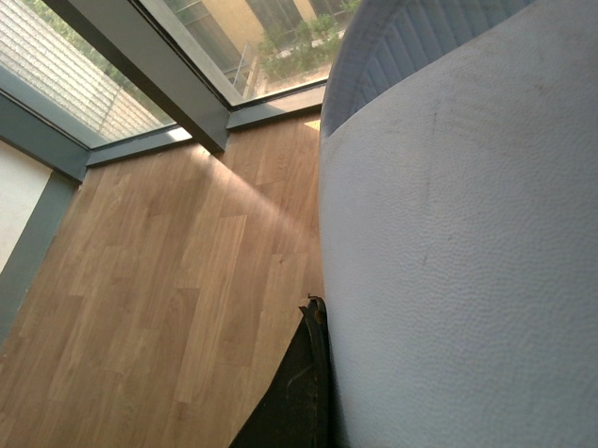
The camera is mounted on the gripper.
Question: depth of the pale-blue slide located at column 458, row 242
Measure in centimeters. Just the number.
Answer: 6.3

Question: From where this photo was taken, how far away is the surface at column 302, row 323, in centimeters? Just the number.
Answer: 7.8

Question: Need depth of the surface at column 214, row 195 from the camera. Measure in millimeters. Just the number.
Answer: 1206

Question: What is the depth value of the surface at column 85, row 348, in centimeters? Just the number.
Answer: 111.9

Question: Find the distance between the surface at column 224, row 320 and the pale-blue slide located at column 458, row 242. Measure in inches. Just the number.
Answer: 36.1

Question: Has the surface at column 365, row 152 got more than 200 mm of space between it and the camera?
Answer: no

